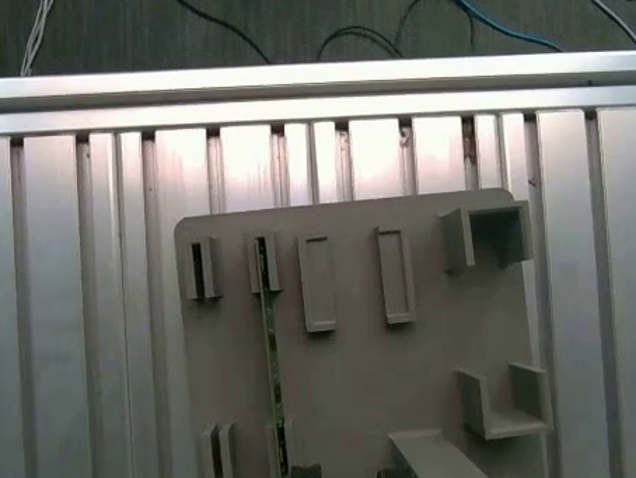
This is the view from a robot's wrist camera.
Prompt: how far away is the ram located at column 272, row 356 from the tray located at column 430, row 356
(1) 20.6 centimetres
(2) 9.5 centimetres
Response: 2

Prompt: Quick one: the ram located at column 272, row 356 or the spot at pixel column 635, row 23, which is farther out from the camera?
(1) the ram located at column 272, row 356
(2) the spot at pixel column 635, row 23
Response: 2

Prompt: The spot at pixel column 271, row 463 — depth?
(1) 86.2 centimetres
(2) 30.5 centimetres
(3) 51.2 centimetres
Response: 2

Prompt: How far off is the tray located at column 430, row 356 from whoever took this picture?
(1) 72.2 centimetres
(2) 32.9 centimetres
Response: 2

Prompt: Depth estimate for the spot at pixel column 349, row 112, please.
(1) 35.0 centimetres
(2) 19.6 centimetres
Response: 1

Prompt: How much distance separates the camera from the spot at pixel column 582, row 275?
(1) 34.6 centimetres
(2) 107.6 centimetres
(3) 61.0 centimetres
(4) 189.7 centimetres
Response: 1

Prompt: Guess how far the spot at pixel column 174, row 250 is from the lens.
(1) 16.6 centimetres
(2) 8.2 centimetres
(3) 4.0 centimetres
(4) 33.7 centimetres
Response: 4

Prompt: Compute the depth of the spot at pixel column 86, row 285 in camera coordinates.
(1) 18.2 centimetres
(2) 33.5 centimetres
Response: 2

